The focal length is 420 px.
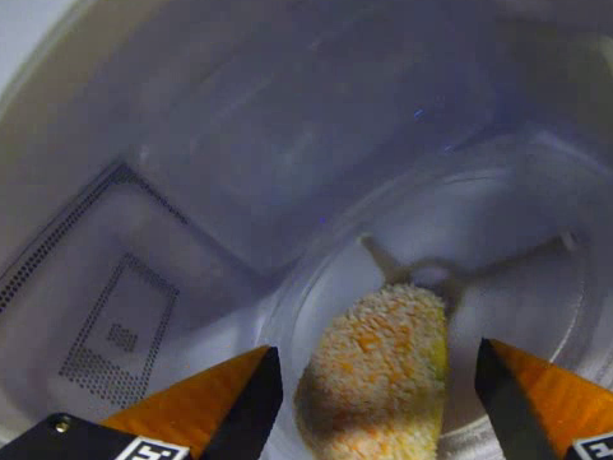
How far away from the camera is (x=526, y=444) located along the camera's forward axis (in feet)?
0.272

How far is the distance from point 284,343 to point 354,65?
21.6 centimetres

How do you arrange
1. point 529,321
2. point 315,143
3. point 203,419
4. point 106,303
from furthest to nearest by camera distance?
point 315,143, point 106,303, point 529,321, point 203,419

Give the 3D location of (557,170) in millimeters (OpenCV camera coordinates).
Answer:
(140, -36, 196)

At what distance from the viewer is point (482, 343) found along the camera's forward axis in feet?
0.450

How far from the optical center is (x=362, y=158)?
0.989 ft

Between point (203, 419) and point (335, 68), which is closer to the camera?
point (203, 419)

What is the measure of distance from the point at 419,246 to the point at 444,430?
0.127 metres

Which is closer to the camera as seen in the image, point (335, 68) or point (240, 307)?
point (335, 68)

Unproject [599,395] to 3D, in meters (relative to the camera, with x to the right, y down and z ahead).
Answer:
(0.079, 0.058, 0.086)

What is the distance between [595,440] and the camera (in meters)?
0.063

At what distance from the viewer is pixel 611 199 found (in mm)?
158

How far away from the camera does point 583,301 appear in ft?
0.472

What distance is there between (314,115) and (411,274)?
0.144m

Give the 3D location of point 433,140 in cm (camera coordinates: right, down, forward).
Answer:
(9.4, -7.5, 28.7)

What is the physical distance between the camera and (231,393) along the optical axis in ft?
0.390

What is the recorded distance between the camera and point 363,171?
30.6cm

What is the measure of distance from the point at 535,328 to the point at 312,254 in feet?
0.598

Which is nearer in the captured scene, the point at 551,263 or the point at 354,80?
the point at 551,263

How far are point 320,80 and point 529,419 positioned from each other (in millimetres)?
257

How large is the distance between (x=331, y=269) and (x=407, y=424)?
0.167 m

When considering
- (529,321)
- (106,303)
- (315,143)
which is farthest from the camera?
(315,143)

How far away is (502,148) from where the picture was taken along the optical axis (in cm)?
24.1
